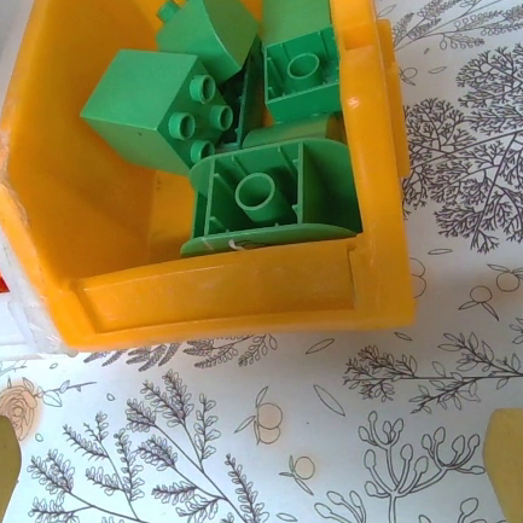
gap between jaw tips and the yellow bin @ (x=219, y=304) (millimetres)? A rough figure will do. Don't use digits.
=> fifty-six millimetres
